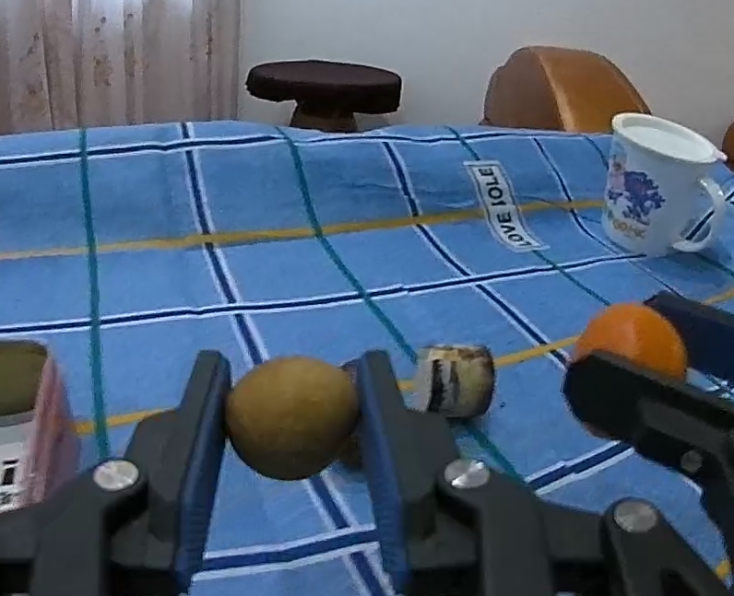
depth of the point at <313, 157>
(Unit: m) Leave out the unit. Answer: 0.40
What distance separates the point at <99, 335> from the camera (m)? Leave out the unit. Answer: 0.27
Order the point at <193, 159> and the point at <105, 42> by distance to the camera: which is closest? Answer: point at <193, 159>
